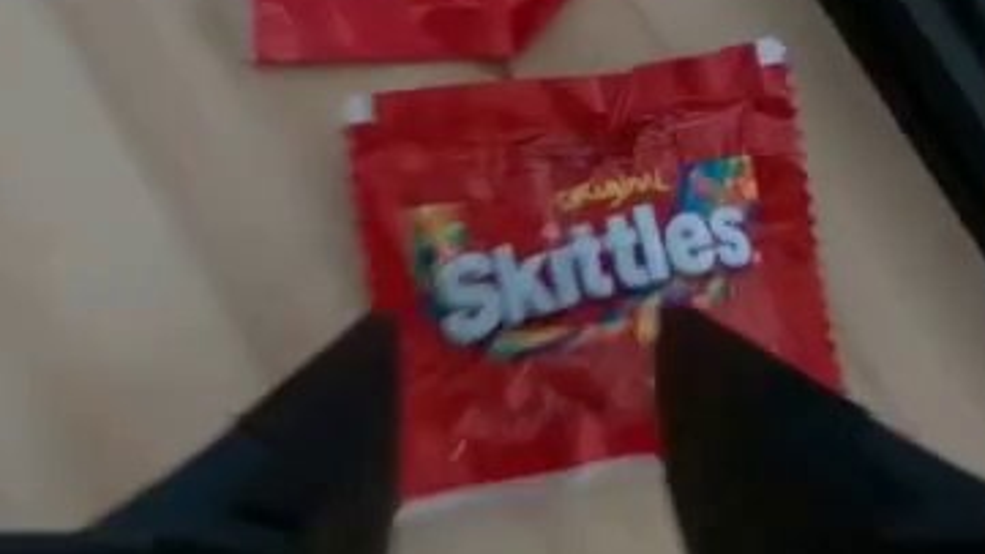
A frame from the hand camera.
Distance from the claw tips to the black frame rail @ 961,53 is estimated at 11.2 centimetres.
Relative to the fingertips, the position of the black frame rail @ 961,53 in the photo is higher.
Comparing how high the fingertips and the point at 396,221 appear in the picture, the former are lower.
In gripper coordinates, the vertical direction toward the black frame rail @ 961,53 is up.
